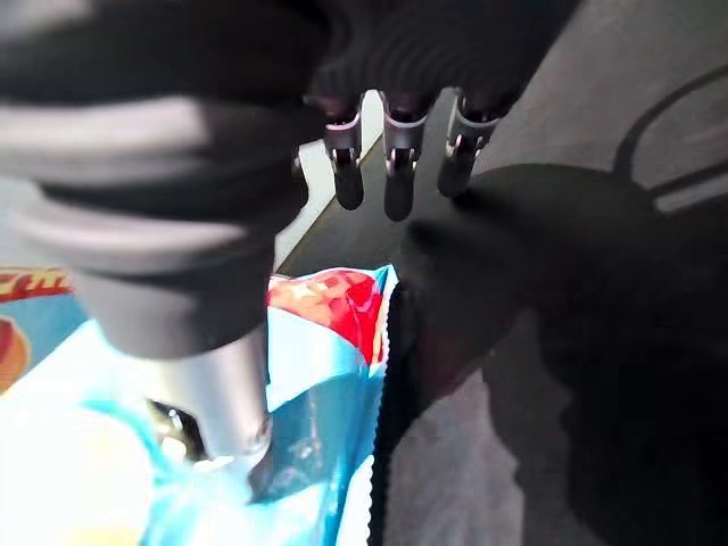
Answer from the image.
depth to point 322,521: 10.2 cm
depth reading for point 571,46: 15.2 cm
estimated depth of point 131,447: 14.3 cm
measured depth of point 463,151: 14.0 cm
d(point 150,143, point 463,151): 12.4 cm
range point 192,427 to point 226,295: 3.9 cm
point 226,295 distance from viewpoint: 6.3 cm
